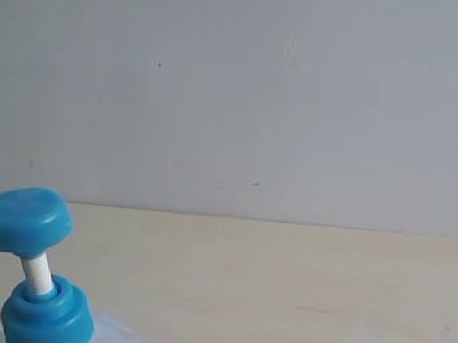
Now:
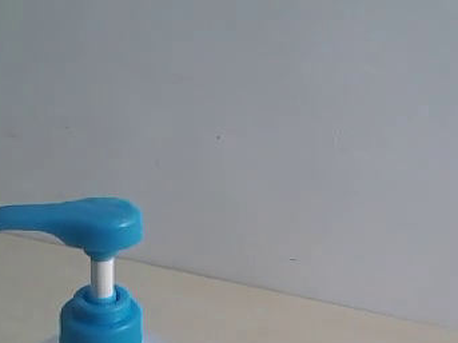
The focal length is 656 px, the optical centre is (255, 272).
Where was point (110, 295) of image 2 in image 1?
[49, 290]
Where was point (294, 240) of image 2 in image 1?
[253, 165]
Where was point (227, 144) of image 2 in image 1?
[168, 73]
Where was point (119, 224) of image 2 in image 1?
[43, 220]
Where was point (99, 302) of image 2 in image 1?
[39, 299]
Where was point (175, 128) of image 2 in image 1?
[110, 62]
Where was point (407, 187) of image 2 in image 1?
[363, 96]
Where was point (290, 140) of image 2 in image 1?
[234, 61]
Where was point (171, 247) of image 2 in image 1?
[128, 187]
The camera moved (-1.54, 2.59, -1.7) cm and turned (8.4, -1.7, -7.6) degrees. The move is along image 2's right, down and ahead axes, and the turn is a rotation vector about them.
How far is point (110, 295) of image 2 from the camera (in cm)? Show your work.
Match in image 1: (49, 290)
Lens distortion: small
Corrected for the turn = (49, 290) rotated by (-8.4, 1.7, 7.6) degrees = (61, 360)
Disparity in y = 360 − 295 = 65 px
Pixels from centre = 360 − 272 = 88 px
Depth = (focal length × move down − pixels from centre × move ahead) / disparity = (656 × 2.59 − 88 × (-1.7)) / 65 = (1699.04 − (-149.6)) / 65 = 1848.64 / 65 = 28.4 cm
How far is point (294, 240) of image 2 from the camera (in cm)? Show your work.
Match in image 1: (253, 165)
Lens distortion: small
Corrected for the turn = (253, 165) rotated by (-8.4, 1.7, 7.6) degrees = (280, 264)
Disparity in y = 264 − 240 = 24 px
Pixels from centre = 264 − 272 = -8 px
Depth = (focal length × move down − pixels from centre × move ahead) / disparity = (656 × 2.59 − (-8) × (-1.7)) / 24 = (1699.04 − 13.6) / 24 = 1685.44 / 24 = 70.2 cm
